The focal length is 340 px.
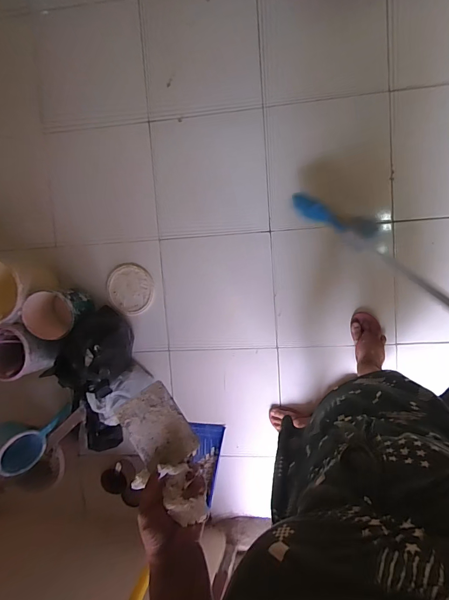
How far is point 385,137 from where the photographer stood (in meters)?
0.97

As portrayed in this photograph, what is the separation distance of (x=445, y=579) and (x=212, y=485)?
108.7 cm

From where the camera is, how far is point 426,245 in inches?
37.77

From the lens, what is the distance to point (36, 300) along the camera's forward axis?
115.3 centimetres

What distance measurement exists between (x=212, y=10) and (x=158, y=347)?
1.08 m

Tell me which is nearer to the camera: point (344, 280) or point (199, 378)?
point (344, 280)

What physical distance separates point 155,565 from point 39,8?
1.69 m

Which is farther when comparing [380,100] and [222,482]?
[222,482]

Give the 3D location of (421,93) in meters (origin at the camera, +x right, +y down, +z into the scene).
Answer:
(0.604, -0.624, 0.960)

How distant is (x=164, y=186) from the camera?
118.7cm

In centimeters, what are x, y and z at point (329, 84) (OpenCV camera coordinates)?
(33.2, -66.2, 102.5)

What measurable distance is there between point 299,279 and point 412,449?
81.2 cm

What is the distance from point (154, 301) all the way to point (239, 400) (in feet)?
1.49

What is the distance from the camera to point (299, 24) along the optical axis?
3.247ft

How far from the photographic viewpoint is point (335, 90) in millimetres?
1022

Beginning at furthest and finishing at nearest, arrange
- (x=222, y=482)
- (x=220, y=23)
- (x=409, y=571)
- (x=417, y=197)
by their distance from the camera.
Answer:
(x=222, y=482) > (x=220, y=23) > (x=417, y=197) > (x=409, y=571)

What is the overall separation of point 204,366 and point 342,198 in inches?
28.29

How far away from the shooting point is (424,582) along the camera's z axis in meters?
0.17

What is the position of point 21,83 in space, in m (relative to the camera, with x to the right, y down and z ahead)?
(-0.679, -0.740, 1.311)

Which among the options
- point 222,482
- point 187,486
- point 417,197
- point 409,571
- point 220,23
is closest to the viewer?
point 409,571

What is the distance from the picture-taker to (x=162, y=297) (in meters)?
1.23

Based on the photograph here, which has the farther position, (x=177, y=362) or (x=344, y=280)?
(x=177, y=362)

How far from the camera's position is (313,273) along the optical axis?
3.506 ft
